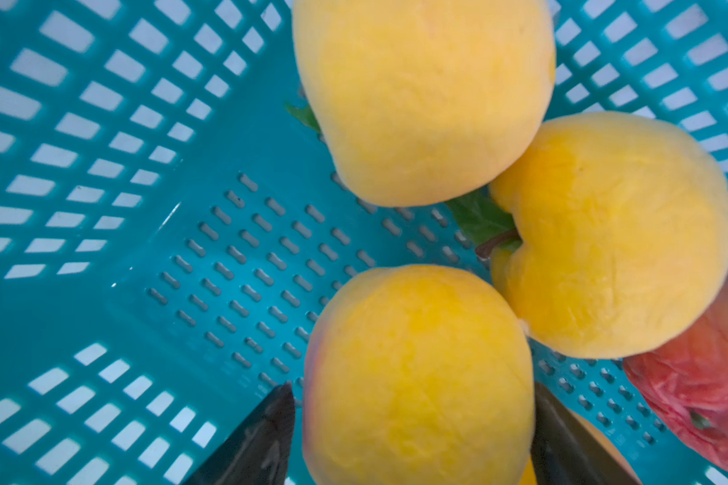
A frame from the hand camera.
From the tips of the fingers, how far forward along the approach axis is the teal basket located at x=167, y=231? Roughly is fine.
5 cm along the approach axis.

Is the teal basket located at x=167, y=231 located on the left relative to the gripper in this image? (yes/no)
yes

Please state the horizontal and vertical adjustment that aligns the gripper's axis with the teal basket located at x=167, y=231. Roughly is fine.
You'd move 10 cm to the left and 3 cm up.

